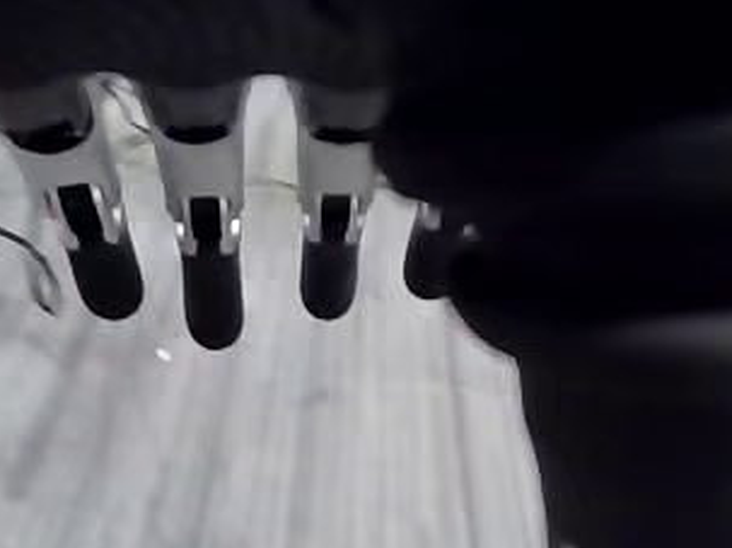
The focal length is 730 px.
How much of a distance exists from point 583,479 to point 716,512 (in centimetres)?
1.1

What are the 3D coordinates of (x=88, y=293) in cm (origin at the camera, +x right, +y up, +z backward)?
(-7.0, -0.4, -17.9)

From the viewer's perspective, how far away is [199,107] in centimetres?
11.9

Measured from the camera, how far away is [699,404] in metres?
0.061

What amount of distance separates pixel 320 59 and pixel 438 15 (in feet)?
0.084

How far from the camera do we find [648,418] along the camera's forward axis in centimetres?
6.3

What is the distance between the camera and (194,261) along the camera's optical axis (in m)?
0.169

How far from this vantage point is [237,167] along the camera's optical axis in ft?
0.507

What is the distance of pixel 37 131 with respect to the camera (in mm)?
122

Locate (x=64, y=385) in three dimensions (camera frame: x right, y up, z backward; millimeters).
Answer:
(-349, -125, -804)

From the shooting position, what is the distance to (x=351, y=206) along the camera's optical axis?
160 mm

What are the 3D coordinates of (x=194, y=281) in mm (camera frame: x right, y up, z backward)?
(-41, -2, -174)

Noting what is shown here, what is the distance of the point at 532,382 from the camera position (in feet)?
0.222

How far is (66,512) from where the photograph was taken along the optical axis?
66.9cm

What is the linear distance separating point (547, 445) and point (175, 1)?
0.190 ft
